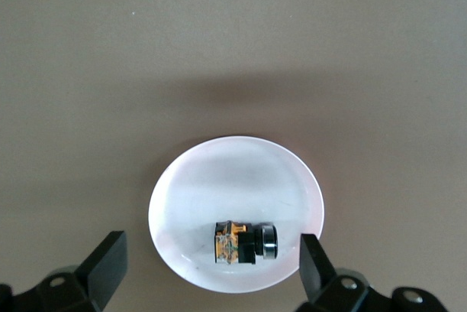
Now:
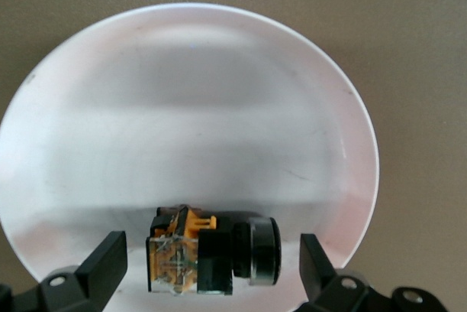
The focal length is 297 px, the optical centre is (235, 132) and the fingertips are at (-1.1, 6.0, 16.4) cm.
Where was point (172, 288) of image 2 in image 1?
[226, 261]
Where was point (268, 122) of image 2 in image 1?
[269, 178]
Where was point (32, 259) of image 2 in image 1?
[161, 248]
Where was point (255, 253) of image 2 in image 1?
[265, 243]
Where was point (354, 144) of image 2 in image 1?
[310, 187]
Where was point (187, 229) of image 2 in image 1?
[232, 231]
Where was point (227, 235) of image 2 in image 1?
[251, 234]
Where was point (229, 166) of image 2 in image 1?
[250, 200]
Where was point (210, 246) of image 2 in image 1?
[243, 239]
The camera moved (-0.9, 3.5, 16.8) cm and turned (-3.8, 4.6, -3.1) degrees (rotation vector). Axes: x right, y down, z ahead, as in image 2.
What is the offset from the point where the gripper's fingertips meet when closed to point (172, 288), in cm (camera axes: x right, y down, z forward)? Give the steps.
Same point in image 1: (226, 261)
Lens distortion: small
Corrected for the turn = (226, 261) rotated by (3.8, -4.6, 3.1) degrees = (196, 238)
Disparity in y = 238 - 288 = -50 px
Pixels from centre = 238 - 132 = 106 px
Depth = (focal length · move down - pixels from centre · move ahead) / disparity = (297 · 3.5 - 106 · 16.8) / (-50) = (1039.5 - 1780.8) / (-50) = -741.3 / (-50) = 14.8 cm
Right of the camera = (x - centre x) · depth / focal length = (172 - 235) · 14.8 / 297 = -3.1 cm
Down from the camera = (y - centre y) · depth / focal length = (288 - 132) · 14.8 / 297 = 7.8 cm
Offset = (right, down, depth) - fingertips = (-3.1, 7.8, 14.8) - (-1.1, 6.0, 16.4) = (-2.0, 1.8, -1.6) cm
Is that point where the fingertips would close? maybe
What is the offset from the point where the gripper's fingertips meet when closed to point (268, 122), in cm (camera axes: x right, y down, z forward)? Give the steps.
Same point in image 1: (269, 178)
Lens distortion: small
Corrected for the turn = (269, 178) rotated by (3.8, -4.6, 3.1) degrees = (243, 159)
Disparity in y = 159 - 122 = 37 px
Pixels from centre = 159 - 132 = 27 px
Depth = (focal length · move down - pixels from centre · move ahead) / disparity = (297 · 3.5 - 27 · 16.8) / 37 = (1039.5 - 453.6) / 37 = 585.9 / 37 = 15.8 cm
Right of the camera = (x - centre x) · depth / focal length = (268 - 235) · 15.8 / 297 = 1.8 cm
Down from the camera = (y - centre y) · depth / focal length = (122 - 132) · 15.8 / 297 = -0.5 cm
Offset = (right, down, depth) - fingertips = (1.8, -0.5, 15.8) - (-1.1, 6.0, 16.4) = (2.9, -6.5, -0.6) cm
Is that point where the fingertips would close? no
